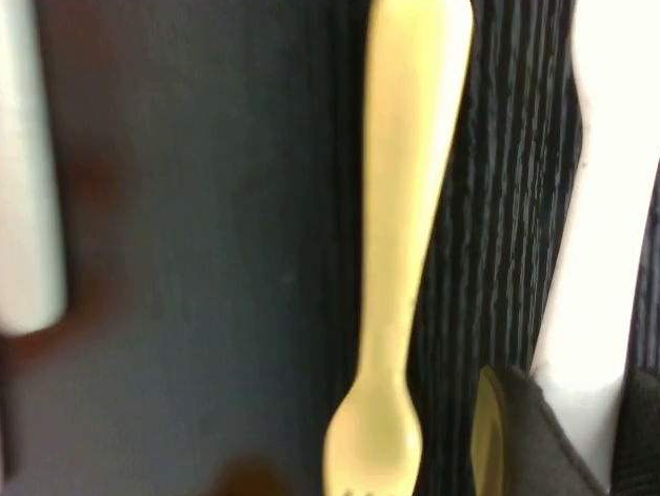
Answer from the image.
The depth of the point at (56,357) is 20.5 centimeters.
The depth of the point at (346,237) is 18.1 centimeters.
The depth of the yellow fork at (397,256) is 17.2 centimeters.
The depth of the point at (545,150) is 16.6 centimeters.
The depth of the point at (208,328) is 19.7 centimeters.
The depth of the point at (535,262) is 17.3 centimeters.
